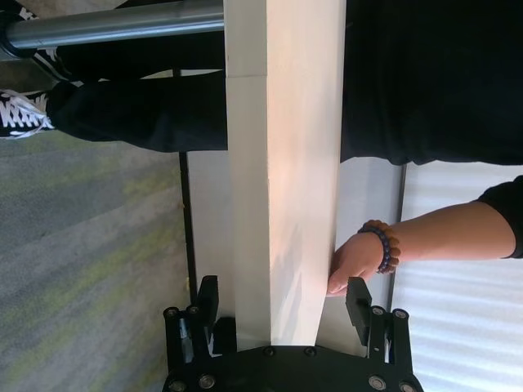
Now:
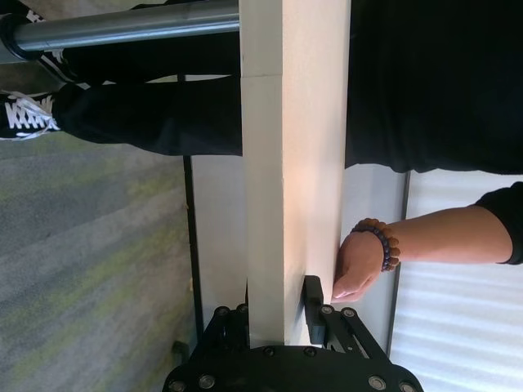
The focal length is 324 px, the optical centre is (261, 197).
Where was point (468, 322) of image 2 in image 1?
[463, 320]
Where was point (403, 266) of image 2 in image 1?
[399, 265]
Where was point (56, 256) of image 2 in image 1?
[51, 255]
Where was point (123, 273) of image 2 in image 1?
[119, 272]
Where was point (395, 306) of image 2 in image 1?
[391, 304]
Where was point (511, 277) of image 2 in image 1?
[506, 274]
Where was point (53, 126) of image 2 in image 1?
[47, 124]
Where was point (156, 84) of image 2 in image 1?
[150, 80]
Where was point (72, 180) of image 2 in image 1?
[67, 180]
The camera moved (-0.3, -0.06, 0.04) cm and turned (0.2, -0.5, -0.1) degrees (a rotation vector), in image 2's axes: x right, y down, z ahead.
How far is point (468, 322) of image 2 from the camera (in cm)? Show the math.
Match in image 1: (463, 320)
Lens distortion: small
Corrected for the turn = (463, 320) rotated by (-0.2, 0.5, 0.1) degrees = (467, 322)
Parallax in x = 467 - 468 = -1 px, too small to triangulate
Depth ≈ 130.5 cm
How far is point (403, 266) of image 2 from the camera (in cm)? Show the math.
Match in image 1: (399, 265)
Lens distortion: small
Corrected for the turn = (399, 265) rotated by (-0.2, 0.5, 0.1) degrees = (402, 267)
Parallax in x = 402 - 403 = -1 px, too small to triangulate
Depth ≈ 133.9 cm
